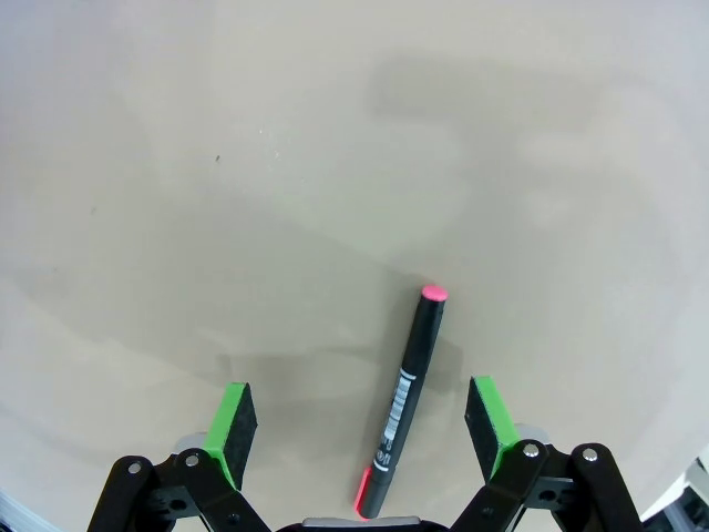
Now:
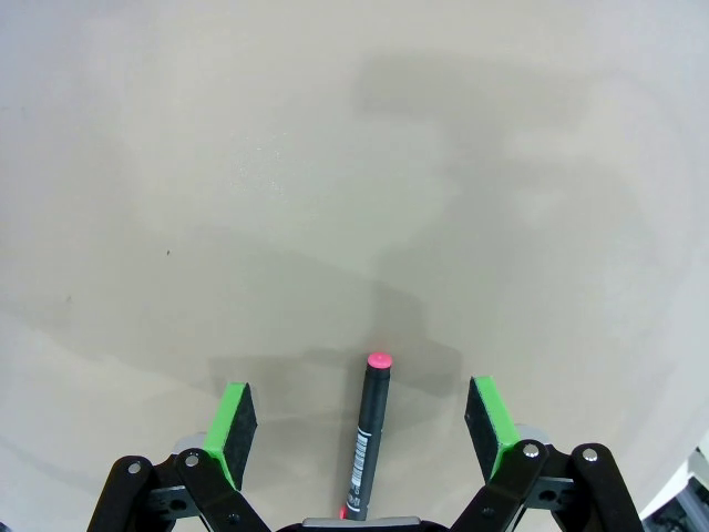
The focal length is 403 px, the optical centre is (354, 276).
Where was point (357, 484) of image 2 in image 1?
[390, 438]
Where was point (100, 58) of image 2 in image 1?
out of view
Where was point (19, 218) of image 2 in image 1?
[51, 121]
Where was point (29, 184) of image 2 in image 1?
[69, 84]
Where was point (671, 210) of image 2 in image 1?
out of view
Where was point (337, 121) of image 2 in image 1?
[416, 37]
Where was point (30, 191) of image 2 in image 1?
[69, 91]
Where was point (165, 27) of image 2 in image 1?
out of view
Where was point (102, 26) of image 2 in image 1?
out of view
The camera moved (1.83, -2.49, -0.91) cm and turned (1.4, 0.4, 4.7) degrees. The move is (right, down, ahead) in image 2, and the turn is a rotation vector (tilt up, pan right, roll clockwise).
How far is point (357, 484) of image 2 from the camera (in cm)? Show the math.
Same point in image 1: (390, 438)
Lens distortion: too large to triangulate
Depth by eye: about 16.6 cm
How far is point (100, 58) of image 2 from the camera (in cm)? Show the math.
Same point in image 1: out of view, so can't triangulate
Depth by eye: about 11.2 cm
